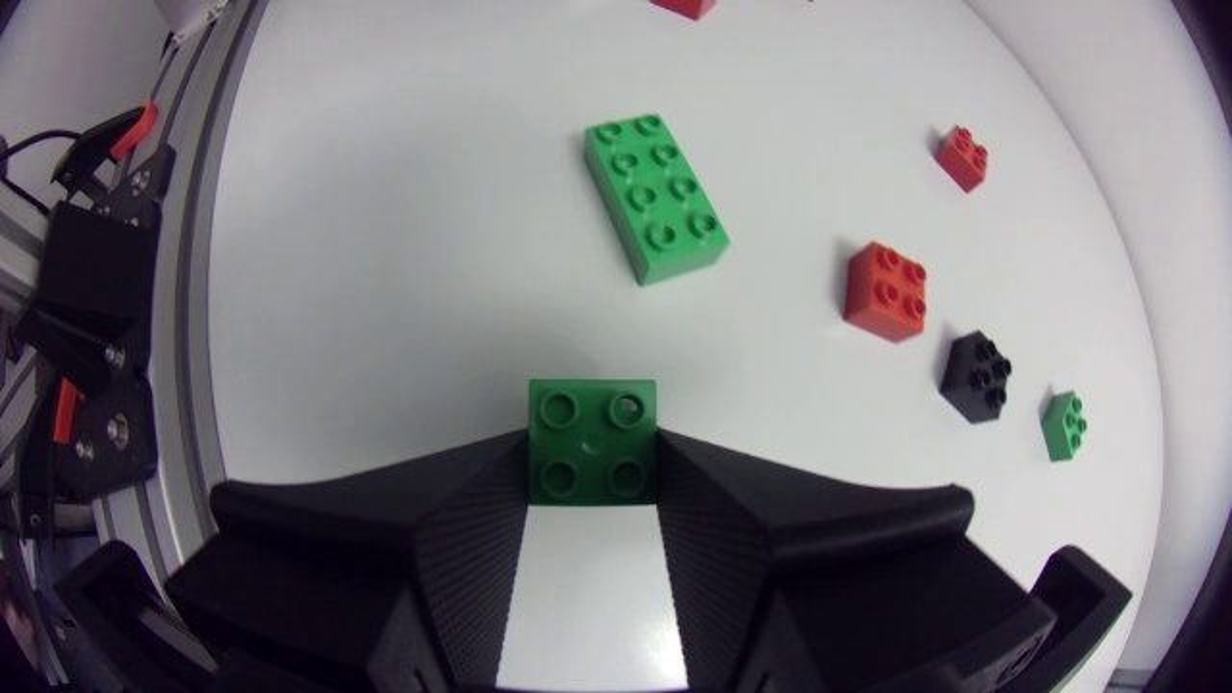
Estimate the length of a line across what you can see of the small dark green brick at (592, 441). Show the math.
Physical span ~ 3.2 cm
Edges: (592, 380), (592, 505)
Span in the image = 505 - 380 = 125 px
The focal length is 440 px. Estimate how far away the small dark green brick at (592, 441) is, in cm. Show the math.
Distance = focal length * physical span / span in the image = 440 * 3.2 / 125 = 11.3 cm
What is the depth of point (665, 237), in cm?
14.2
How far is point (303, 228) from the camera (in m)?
0.157
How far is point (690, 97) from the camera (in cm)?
18.9
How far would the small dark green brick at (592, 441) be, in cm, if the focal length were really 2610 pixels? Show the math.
Distance = focal length * physical span / span in the image = 2610 * 3.2 / 125 = 66.8 cm
